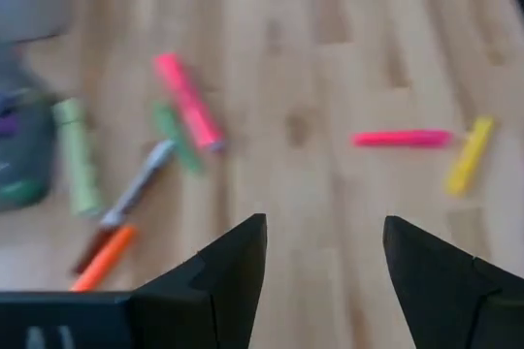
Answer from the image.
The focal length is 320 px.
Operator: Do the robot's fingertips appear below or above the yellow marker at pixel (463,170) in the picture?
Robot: below
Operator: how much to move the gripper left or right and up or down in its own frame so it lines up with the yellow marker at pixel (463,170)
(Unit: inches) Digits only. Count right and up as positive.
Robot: [5.0, -1.2]
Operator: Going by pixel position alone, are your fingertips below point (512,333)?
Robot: no
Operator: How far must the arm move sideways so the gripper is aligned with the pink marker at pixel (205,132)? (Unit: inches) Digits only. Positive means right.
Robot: -4.0
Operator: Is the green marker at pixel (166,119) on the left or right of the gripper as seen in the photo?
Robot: left
